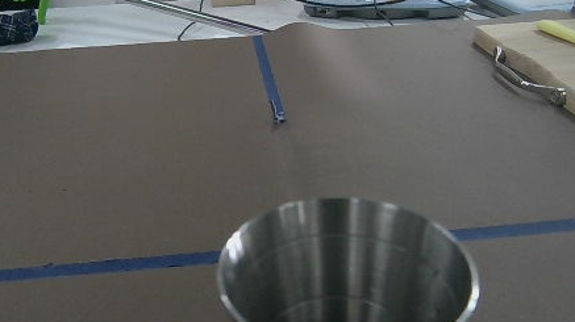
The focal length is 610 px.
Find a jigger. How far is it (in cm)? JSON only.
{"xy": [348, 291], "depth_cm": 13.8}
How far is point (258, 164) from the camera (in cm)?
40.0
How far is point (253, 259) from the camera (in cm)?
13.0
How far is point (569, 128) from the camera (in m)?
0.42
